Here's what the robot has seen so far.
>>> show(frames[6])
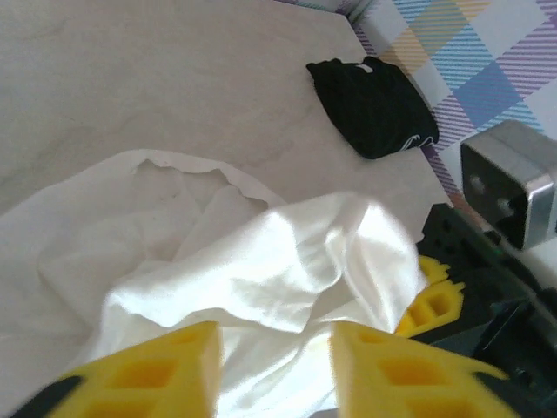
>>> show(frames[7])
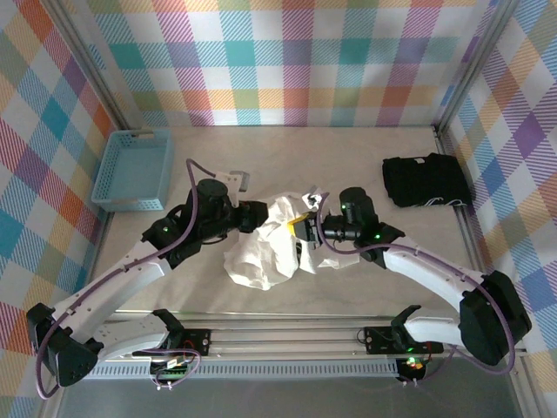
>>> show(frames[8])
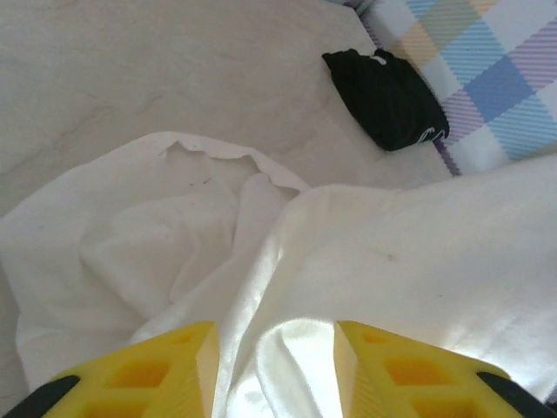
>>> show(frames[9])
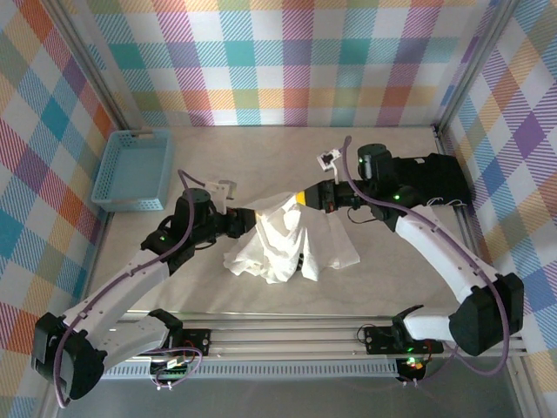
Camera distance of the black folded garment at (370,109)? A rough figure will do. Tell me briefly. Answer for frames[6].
Looks like 0.55 m.
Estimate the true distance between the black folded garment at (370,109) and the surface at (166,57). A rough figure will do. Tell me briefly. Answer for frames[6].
About 0.32 m.
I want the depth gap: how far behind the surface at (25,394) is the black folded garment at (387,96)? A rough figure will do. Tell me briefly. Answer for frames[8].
0.34 m.
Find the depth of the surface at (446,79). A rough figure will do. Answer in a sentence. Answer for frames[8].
The surface at (446,79) sits about 0.69 m away.
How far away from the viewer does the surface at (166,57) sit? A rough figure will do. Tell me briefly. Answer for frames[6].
About 0.45 m.
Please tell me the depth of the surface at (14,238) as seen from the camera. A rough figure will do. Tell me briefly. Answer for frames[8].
About 0.20 m.
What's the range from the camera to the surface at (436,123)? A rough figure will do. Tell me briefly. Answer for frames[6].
Close to 0.71 m.
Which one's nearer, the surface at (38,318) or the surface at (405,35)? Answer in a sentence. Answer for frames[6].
The surface at (38,318) is the nearer one.
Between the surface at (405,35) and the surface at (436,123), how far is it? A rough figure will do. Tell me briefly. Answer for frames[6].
Just about 0.20 m.
